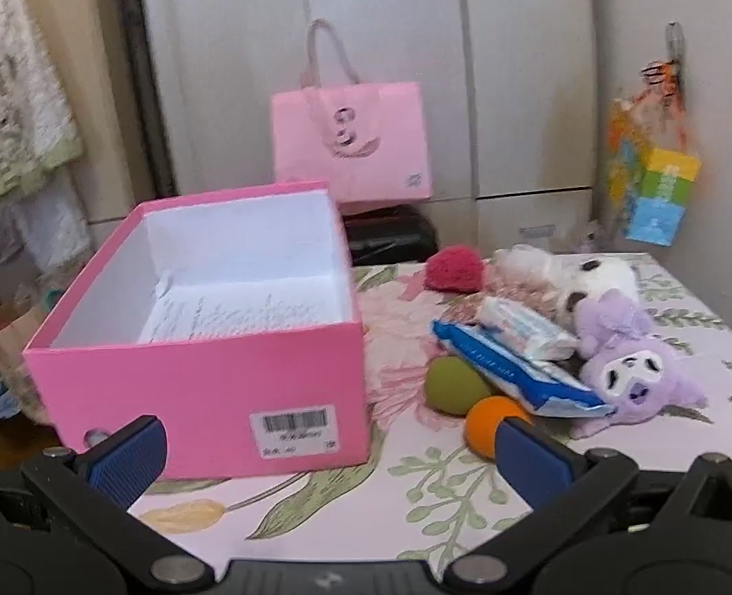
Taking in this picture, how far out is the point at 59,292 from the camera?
107.1 cm

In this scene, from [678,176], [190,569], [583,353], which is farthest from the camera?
[678,176]

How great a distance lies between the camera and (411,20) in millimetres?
1026

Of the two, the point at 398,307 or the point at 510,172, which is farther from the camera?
the point at 510,172

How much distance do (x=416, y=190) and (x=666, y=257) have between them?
56.2 centimetres

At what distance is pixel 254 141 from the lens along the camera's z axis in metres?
1.107

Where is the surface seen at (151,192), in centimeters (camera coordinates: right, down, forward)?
(-59.1, -29.3, 132.0)

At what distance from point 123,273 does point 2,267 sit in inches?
46.31

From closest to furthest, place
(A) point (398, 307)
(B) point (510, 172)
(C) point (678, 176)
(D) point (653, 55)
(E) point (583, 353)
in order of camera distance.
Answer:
(E) point (583, 353) → (A) point (398, 307) → (C) point (678, 176) → (D) point (653, 55) → (B) point (510, 172)

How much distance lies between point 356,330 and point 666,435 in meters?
0.243

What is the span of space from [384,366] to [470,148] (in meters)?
0.901

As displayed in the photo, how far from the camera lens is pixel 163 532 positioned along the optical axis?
0.273 meters

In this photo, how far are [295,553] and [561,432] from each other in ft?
0.649

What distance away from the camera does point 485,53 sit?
1.081 metres

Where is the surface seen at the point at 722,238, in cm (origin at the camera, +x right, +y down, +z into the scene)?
(65.0, -10.7, 76.5)

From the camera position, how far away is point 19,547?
54 mm

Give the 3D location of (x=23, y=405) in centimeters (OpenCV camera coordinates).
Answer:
(-84.1, 27.0, 104.6)

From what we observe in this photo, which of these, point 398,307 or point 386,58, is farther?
point 386,58

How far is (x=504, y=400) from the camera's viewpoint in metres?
0.315

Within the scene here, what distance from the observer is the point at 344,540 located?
0.271 meters

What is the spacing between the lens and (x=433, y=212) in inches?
49.17

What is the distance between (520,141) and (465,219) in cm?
24.3

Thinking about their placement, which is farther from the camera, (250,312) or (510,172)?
(510,172)
